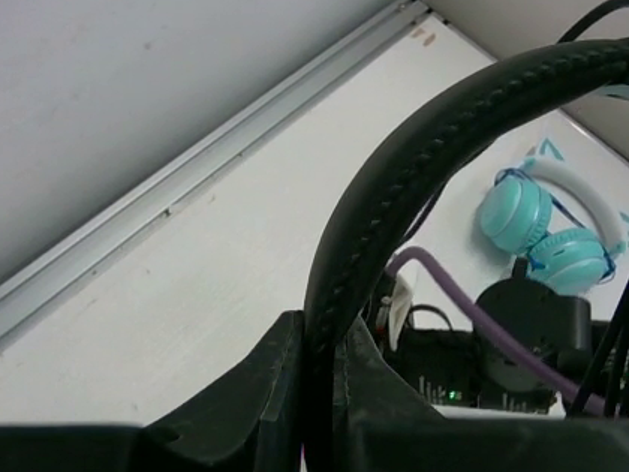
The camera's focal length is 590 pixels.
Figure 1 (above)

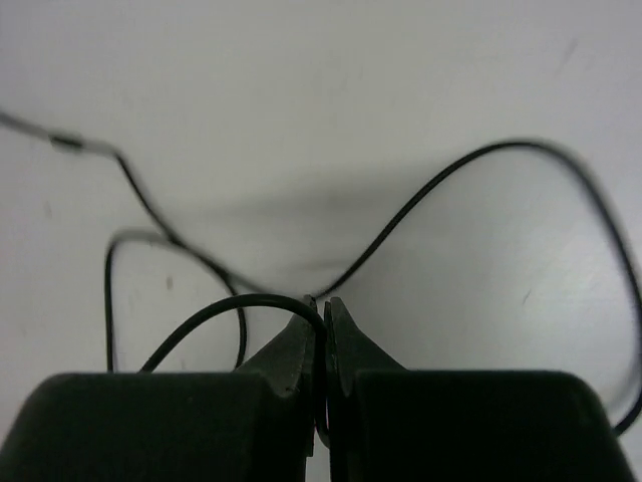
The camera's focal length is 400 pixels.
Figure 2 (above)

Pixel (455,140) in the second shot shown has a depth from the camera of 16.9cm.
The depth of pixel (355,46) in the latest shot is 18.4cm.
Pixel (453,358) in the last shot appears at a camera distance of 17.0cm.
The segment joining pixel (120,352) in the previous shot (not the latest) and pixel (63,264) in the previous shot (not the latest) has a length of 11.4cm.
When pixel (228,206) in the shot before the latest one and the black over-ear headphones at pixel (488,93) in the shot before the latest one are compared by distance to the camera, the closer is the black over-ear headphones at pixel (488,93) in the shot before the latest one.
